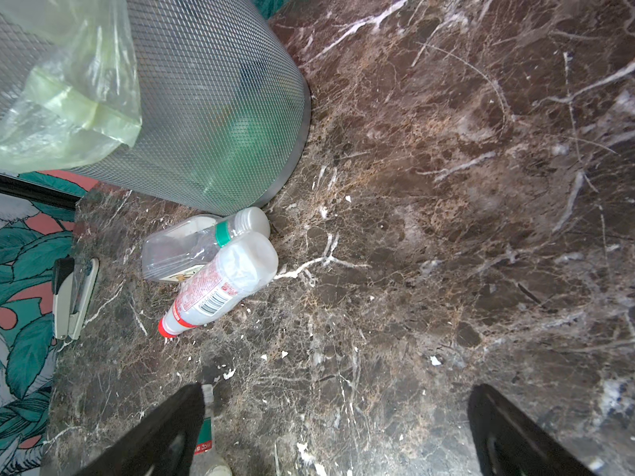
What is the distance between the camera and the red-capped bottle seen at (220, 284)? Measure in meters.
It's roughly 0.27m from the lens.
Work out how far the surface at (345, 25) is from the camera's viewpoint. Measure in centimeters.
It's 33cm away.
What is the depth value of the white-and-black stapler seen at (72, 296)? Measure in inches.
Estimated at 22in.
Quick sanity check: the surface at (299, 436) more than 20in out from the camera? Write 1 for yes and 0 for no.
0
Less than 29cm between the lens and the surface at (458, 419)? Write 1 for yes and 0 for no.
1
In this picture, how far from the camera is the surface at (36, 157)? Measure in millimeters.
The camera is 188mm from the surface at (36, 157).
